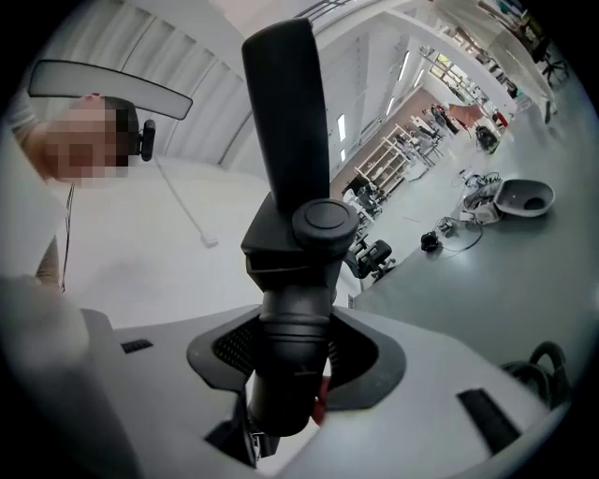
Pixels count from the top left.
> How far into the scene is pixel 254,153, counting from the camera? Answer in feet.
Around 7.4 feet.
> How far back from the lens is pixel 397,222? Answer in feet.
9.7 feet or so.
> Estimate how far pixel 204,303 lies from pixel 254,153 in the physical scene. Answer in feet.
Close to 8.2 feet.
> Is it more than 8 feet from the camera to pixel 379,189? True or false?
True
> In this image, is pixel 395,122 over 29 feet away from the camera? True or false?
False
